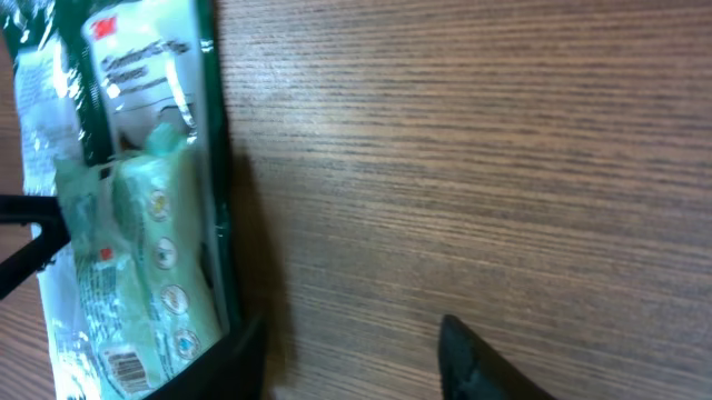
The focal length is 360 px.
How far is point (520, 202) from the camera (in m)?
0.124
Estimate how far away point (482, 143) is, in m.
0.127
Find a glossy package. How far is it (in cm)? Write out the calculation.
Pixel: (119, 96)
Opposite edges: (59, 201), (225, 180)
Apparent span = sqrt((225 - 59)**2 + (201 - 180)**2) = 167 px
Real span ~ 8.0 cm
Depth = focal length * real span / apparent span = 360 * 8.0 / 167 = 17.2 cm
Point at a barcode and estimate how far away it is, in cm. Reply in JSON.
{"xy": [125, 362], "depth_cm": 16.9}
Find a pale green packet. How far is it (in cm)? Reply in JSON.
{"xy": [131, 210], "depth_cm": 15.5}
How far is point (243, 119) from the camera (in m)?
0.162
